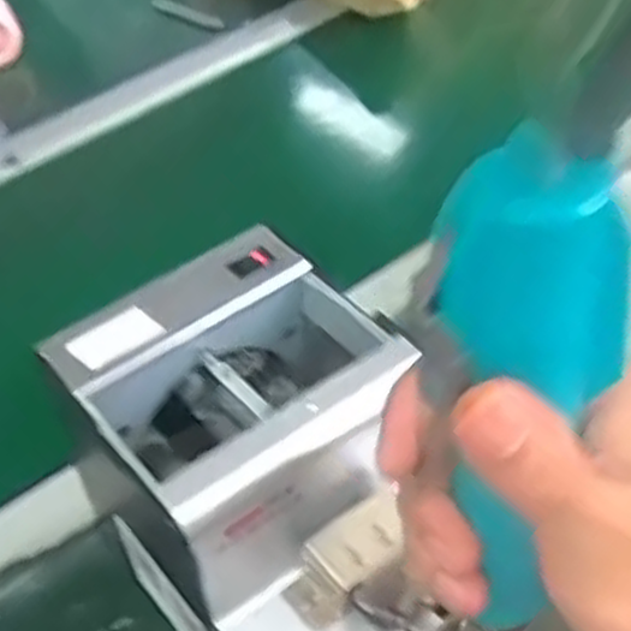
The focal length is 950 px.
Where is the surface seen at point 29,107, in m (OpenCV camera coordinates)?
(-0.280, -0.203, 0.930)

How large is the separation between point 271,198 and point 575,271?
720 millimetres

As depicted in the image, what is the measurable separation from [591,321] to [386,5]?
0.690 meters

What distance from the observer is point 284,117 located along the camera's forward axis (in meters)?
0.891

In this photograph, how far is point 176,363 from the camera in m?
0.411

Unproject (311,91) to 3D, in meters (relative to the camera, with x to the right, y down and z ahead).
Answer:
(-0.004, -0.203, 0.881)

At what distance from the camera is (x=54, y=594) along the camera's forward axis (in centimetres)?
47.5

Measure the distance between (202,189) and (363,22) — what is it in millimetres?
214

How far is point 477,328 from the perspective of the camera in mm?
230

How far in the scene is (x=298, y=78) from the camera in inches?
34.43

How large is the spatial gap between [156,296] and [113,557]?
0.161 metres

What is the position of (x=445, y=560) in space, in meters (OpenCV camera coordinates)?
(0.038, 0.072, 0.277)

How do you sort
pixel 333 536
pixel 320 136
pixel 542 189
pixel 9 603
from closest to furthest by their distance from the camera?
pixel 542 189, pixel 333 536, pixel 9 603, pixel 320 136

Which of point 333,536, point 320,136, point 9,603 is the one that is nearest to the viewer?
point 333,536

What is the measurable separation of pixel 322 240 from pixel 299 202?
0.050m

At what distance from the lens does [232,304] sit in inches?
16.39

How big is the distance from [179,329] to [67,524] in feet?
0.485

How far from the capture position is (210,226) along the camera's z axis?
3.042 feet

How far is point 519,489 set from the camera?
0.236 metres

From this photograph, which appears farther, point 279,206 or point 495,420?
point 279,206

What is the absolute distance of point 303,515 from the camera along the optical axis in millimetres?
402

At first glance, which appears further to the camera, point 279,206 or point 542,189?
point 279,206

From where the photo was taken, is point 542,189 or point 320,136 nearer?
point 542,189
